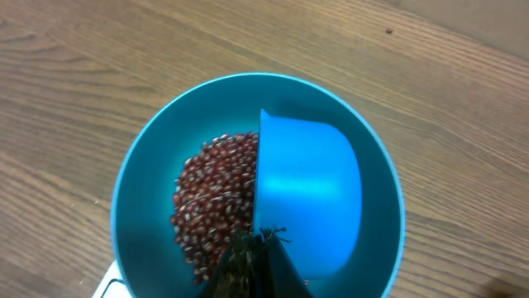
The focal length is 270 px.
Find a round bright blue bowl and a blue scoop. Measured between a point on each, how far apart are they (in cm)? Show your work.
Round bright blue bowl: at (216, 110), depth: about 19.4 cm
Blue scoop: at (307, 203), depth: about 10.4 cm
Offset in the image plane: about 7.0 cm
Depth offset = 19.4 - 10.4 = 9.0 cm
Distance = sqrt(offset in the image plane^2 + depth offset^2) = sqrt(7.0^2 + 9.0^2) = 11.4 cm
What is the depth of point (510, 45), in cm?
35.1
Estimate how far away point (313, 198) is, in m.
0.10
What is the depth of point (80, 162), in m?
0.25
